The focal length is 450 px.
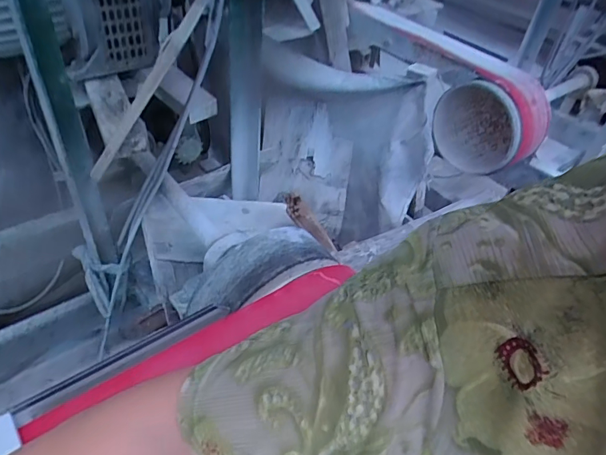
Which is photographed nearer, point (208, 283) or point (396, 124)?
point (208, 283)

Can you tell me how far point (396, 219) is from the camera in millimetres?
1498

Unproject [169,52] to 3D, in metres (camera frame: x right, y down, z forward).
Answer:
(-0.164, -0.215, 0.551)

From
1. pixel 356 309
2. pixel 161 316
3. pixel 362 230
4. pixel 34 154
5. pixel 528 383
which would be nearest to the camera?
pixel 528 383

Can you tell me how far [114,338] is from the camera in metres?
1.34

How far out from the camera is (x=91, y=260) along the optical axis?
925 millimetres

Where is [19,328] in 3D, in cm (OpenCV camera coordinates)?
(-72.5, 25.8, 114.7)

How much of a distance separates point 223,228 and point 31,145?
0.54 metres

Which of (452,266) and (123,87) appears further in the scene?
(123,87)

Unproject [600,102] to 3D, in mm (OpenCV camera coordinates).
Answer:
(1061, -446, 1605)

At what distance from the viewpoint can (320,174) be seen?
157.8 centimetres

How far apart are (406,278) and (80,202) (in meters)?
0.83

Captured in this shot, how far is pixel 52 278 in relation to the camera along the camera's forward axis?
1435 mm

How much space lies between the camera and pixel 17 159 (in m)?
1.12

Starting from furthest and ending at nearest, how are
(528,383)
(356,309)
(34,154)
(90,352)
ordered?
(90,352), (34,154), (356,309), (528,383)

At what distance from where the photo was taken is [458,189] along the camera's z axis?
1.98 m

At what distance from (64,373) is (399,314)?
1.40 metres

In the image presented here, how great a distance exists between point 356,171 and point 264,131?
35.3 centimetres

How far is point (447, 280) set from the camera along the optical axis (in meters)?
0.19

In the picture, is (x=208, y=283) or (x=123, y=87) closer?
(x=208, y=283)

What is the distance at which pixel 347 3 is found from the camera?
5.301 ft

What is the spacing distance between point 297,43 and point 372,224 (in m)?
0.65

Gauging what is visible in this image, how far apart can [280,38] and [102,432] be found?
1.16 meters
